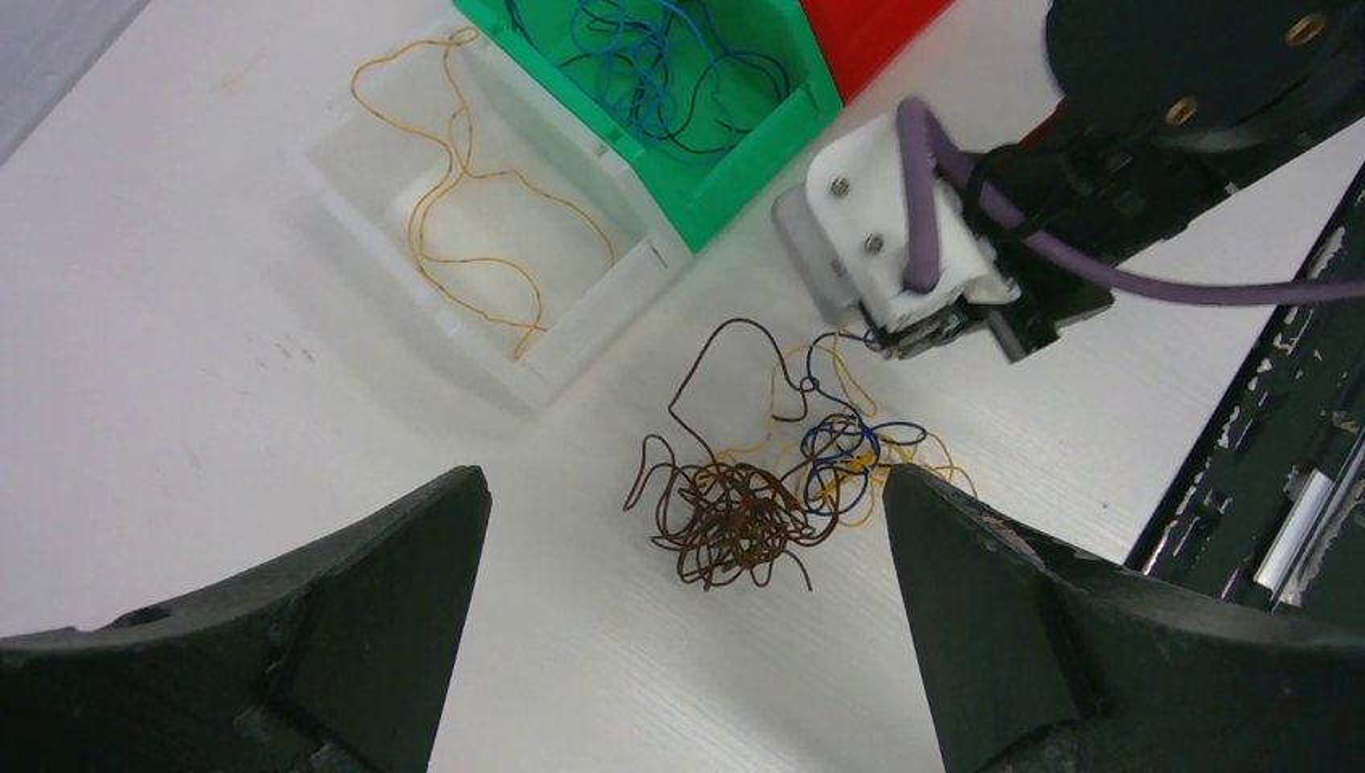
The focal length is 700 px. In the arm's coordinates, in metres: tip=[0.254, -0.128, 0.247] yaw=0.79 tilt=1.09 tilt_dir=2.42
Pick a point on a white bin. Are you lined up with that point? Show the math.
White bin: at (372, 168)
Spot straight below the gripper: (731, 508)
Offset right in the picture ≈ -0.199 m
Offset up in the picture ≈ 0.190 m
Picture right, in the arm's axes = (cos(yaw), sin(yaw)) = (cos(0.79), sin(0.79)) = (0.704, 0.710)
Picture up, in the arm's axes = (-sin(yaw), cos(yaw)) = (-0.710, 0.704)
Move = offset right × picture right + offset up × picture up = -0.199 × (0.704, 0.710) + 0.190 × (-0.710, 0.704) = (-0.275, -0.008) m
Goal = tip + move = (0.254, -0.128) + (-0.275, -0.008) = (-0.021, -0.136) m
Distance to move = √((-0.275)² + (-0.008)²) = 0.275 m
Lined up (within 0.02 m)? 0.275 ≥ 0.02, so no
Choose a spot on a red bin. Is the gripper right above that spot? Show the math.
Red bin: at (879, 39)
Spot straight below the gripper: (731, 508)
Offset right in the picture ≈ 0.087 m
Offset up in the picture ≈ 0.254 m
Picture right, in the arm's axes = (cos(yaw), sin(yaw)) = (cos(0.79), sin(0.79)) = (0.704, 0.710)
Picture up, in the arm's axes = (-sin(yaw), cos(yaw)) = (-0.710, 0.704)
Move = offset right × picture right + offset up × picture up = 0.087 × (0.704, 0.710) + 0.254 × (-0.710, 0.704) = (-0.119, 0.241) m
Goal = tip + move = (0.254, -0.128) + (-0.119, 0.241) = (0.135, 0.113) m
Distance to move = √((-0.119)² + 0.241²) = 0.269 m
Lined up (within 0.02 m)? 0.269 ≥ 0.02, so no
